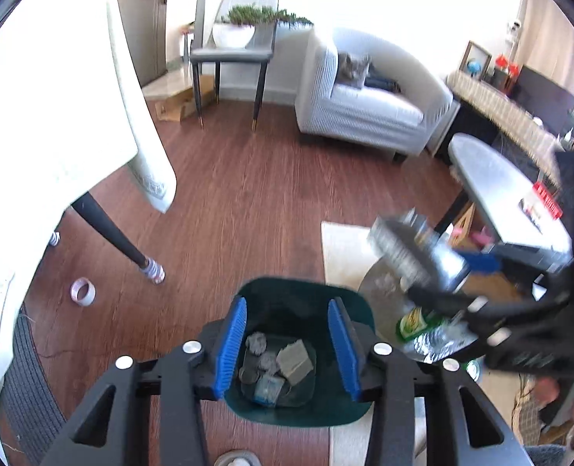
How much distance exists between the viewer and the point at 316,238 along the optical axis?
794mm

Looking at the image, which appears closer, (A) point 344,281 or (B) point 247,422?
(B) point 247,422

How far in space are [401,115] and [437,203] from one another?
49.2cm

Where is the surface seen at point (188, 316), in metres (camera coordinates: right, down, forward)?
(-0.260, 0.218, 0.566)

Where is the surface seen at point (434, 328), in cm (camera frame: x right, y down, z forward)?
(30.4, 19.4, 39.5)

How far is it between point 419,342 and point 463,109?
1520 mm

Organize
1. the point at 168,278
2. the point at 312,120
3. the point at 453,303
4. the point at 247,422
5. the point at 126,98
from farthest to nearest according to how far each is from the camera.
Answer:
the point at 312,120
the point at 168,278
the point at 247,422
the point at 126,98
the point at 453,303

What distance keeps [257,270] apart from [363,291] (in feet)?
1.01

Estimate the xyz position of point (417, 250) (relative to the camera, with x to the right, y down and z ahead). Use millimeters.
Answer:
(84, 11, 137)

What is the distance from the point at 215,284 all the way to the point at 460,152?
639mm

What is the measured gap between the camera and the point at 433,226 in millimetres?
942

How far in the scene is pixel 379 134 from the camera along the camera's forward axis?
3.326 feet

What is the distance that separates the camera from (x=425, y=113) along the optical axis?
916 millimetres

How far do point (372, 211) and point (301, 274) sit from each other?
1.407ft

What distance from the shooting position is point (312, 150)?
1.14 m

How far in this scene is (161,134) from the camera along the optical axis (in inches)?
42.94

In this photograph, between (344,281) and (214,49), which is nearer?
(344,281)

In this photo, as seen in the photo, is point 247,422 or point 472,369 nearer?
point 472,369

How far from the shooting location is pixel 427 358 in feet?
1.44

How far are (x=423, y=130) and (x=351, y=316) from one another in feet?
3.42

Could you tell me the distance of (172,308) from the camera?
0.57 m

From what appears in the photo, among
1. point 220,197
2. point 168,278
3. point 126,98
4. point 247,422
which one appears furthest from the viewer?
point 220,197

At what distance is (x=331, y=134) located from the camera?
1044 millimetres
